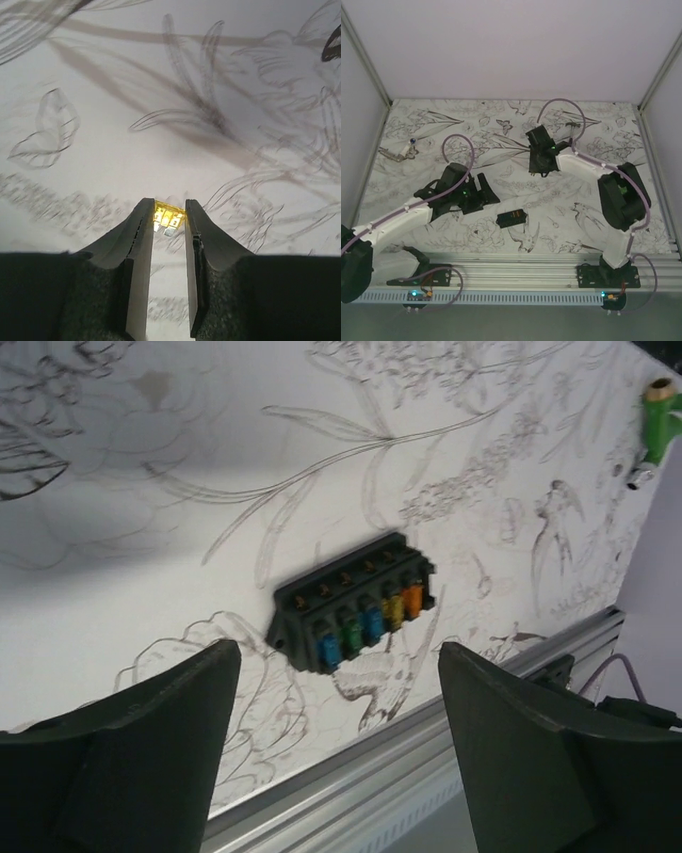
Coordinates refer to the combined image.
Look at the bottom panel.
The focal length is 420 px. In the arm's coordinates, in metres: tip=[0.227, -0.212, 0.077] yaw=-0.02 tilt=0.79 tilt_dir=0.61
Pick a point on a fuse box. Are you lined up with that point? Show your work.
Fuse box: at (355, 613)
Spot straight below the gripper: (232, 586)
Offset right in the image: about 0.052 m
Offset up in the image: about -0.020 m
Image right, in the arm's axes = (cos(yaw), sin(yaw)) = (cos(-0.02), sin(-0.02)) = (1.000, -0.020)
Image up, in the arm's axes = (-sin(yaw), cos(yaw)) = (0.020, 1.000)
Move = offset right * image right + offset up * image up = 0.052 * (1.000, -0.020) + (-0.020) * (0.020, 1.000) = (0.052, -0.021) m
Goal = tip + move = (0.227, -0.212) + (0.052, -0.021) = (0.279, -0.233) m
Distance to move = sqrt(0.052^2 + (-0.021)^2) = 0.056 m
Lined up (within 0.02 m)? 0.056 >= 0.02, so no
